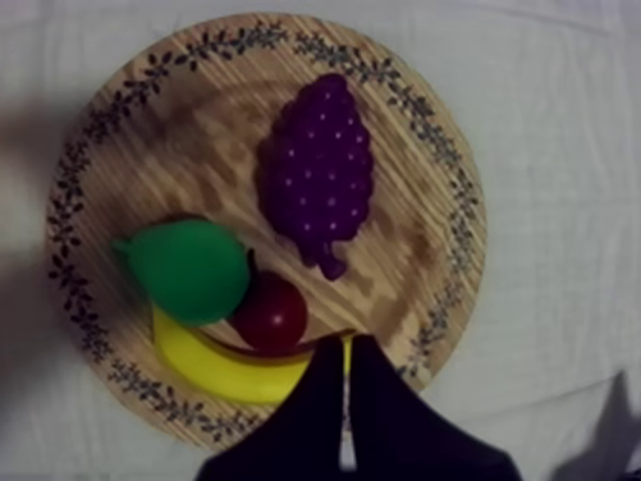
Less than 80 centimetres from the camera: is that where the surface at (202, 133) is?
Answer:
Yes.
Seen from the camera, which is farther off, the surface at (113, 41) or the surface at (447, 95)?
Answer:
The surface at (447, 95).
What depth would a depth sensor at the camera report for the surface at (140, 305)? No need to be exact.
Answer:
33 centimetres.
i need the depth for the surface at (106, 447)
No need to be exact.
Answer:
34 centimetres.
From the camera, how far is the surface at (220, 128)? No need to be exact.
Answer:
34 centimetres.
